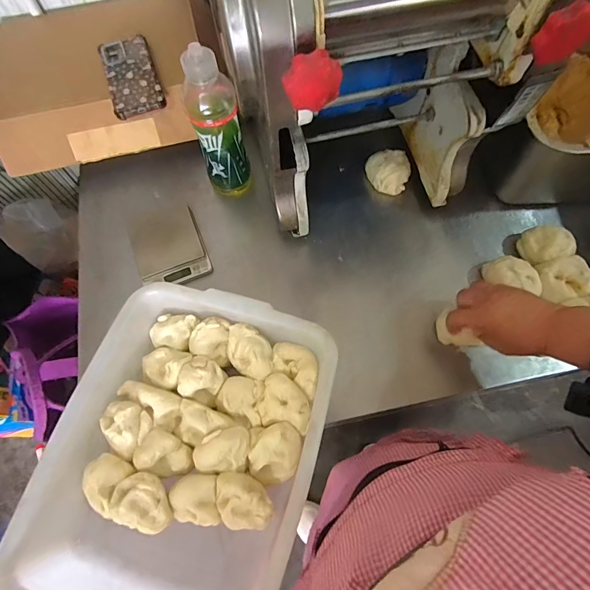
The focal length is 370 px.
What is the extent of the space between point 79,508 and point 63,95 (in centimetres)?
65.2

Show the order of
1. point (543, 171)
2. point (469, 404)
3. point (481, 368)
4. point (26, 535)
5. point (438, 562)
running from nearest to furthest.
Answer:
point (438, 562) → point (26, 535) → point (481, 368) → point (543, 171) → point (469, 404)

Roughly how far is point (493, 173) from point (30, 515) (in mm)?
774

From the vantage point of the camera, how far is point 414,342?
1.877 ft

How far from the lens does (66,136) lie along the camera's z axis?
23.58 inches

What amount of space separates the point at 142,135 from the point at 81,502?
0.536m

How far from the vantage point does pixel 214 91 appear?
0.469m

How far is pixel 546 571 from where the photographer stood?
0.583ft

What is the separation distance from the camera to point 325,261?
0.579m

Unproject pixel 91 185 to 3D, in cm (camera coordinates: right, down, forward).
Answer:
(-36.2, -19.5, 65.5)

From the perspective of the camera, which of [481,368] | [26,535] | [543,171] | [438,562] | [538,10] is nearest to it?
[438,562]

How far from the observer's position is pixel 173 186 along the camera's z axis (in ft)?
2.083

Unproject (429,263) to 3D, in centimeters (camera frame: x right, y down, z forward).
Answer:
(21.4, -5.0, 58.6)

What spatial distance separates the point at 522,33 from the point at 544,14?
0.88 inches

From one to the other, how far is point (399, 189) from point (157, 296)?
16.09 inches

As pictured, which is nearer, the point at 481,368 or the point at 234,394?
the point at 234,394

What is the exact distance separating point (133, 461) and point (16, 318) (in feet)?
1.460

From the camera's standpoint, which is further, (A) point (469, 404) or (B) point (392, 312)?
(A) point (469, 404)

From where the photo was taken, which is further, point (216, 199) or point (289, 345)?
point (216, 199)

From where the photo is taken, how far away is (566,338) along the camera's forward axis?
0.375m

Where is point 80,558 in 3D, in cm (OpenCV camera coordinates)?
(-24.2, 29.8, 41.8)

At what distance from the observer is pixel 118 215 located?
611 mm

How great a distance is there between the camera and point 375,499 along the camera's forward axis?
345 mm
